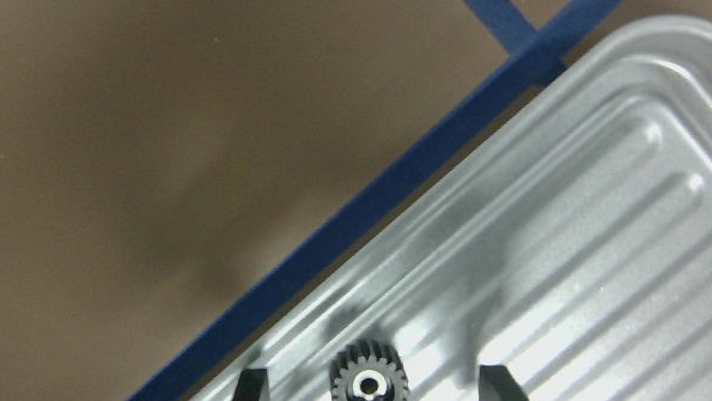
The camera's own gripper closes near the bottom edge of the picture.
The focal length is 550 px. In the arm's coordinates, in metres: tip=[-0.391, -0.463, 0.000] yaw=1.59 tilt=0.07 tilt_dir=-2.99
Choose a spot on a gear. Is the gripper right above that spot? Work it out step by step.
Gear: at (367, 377)
Where the gripper would land: (373, 399)
Gap right in the picture ≈ -0.002 m
Gap up in the picture ≈ 0.009 m
Picture right, in the arm's axes = (cos(yaw), sin(yaw)) = (cos(1.59), sin(1.59)) = (-0.019, 1.000)
Picture up, in the arm's axes = (-sin(yaw), cos(yaw)) = (-1.000, -0.019)
Move = gap right × picture right + gap up × picture up = -0.002 × (-0.019, 1.000) + 0.009 × (-1.000, -0.019) = (-0.009, -0.002) m
Goal = tip + move = (-0.391, -0.463) + (-0.009, -0.002) = (-0.400, -0.465) m
Length of the move = √((-0.009)² + (-0.002)²) = 0.009 m
Lined up (within 0.02 m)? 0.009 < 0.02, so yes
